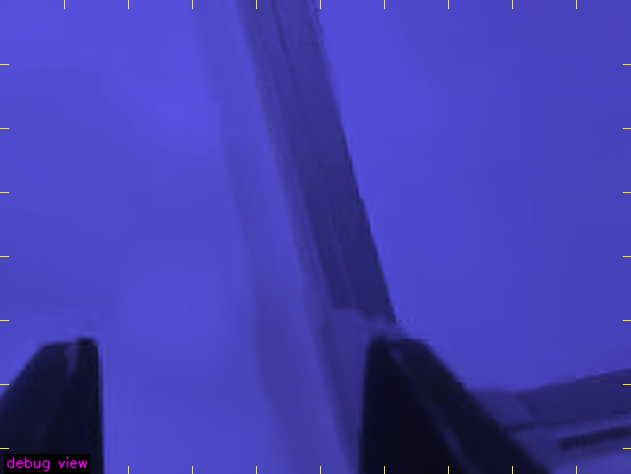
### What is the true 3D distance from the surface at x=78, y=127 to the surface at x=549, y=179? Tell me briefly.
They're about 141 mm apart.

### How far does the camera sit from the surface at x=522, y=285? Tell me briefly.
Depth: 328 mm.

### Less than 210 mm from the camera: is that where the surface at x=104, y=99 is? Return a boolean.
False

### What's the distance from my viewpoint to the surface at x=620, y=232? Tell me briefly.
Looks like 335 mm.

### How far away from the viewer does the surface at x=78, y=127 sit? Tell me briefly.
Close to 334 mm.

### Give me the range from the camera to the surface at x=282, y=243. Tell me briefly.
Maybe 328 mm.

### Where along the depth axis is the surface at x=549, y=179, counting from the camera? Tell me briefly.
Roughly 339 mm.

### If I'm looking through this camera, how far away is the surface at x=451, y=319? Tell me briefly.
Maybe 324 mm.

